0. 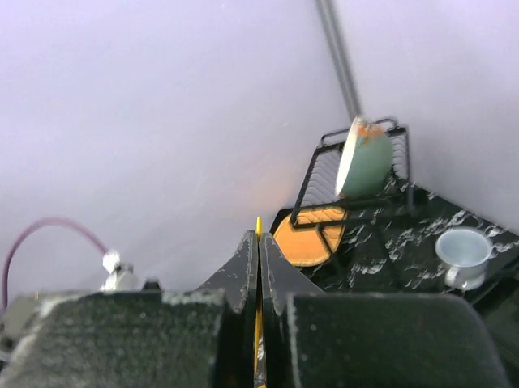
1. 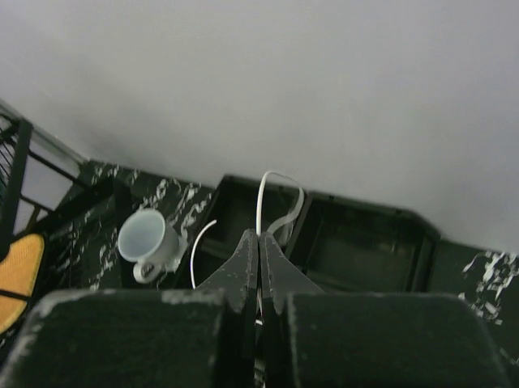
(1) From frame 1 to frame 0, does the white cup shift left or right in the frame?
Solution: right
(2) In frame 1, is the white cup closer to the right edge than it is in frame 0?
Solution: no
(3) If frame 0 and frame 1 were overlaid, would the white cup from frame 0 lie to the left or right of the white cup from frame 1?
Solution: right
